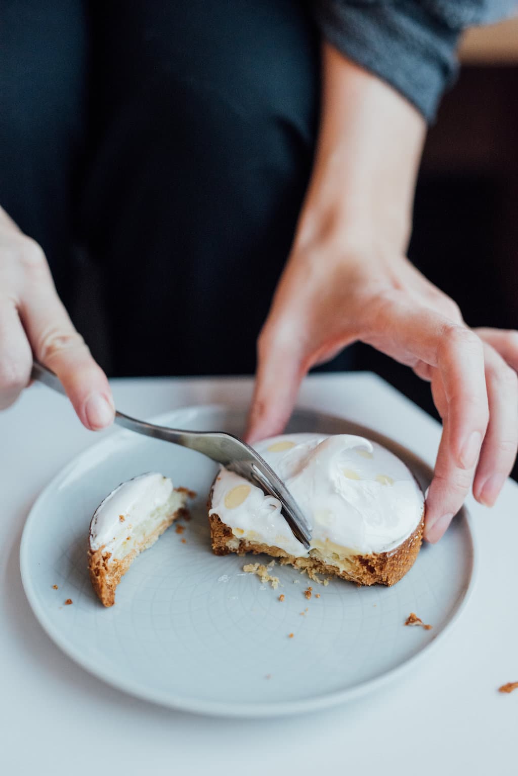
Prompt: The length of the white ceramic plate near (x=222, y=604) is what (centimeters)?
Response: 16.0

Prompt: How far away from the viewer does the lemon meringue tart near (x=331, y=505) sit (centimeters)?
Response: 38.5

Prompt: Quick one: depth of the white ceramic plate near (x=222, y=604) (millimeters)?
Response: 374

